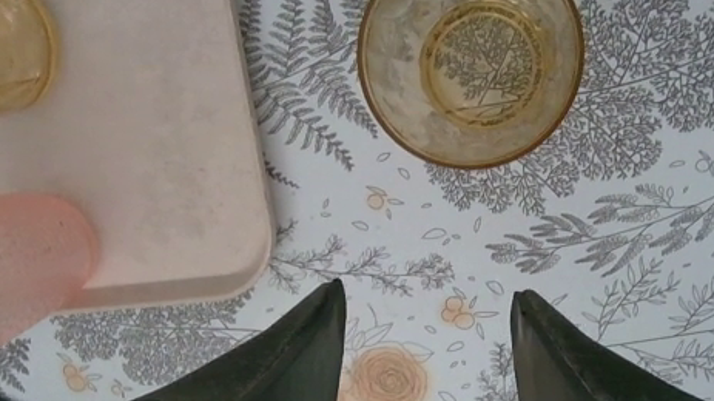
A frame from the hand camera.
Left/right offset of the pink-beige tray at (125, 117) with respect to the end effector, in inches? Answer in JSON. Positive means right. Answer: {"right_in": -5.9}
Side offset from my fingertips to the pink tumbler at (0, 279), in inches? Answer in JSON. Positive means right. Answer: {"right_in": -6.8}
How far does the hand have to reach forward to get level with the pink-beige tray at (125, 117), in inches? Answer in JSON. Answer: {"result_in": 5.8}
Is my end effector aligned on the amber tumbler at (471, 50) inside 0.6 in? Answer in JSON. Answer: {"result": false}
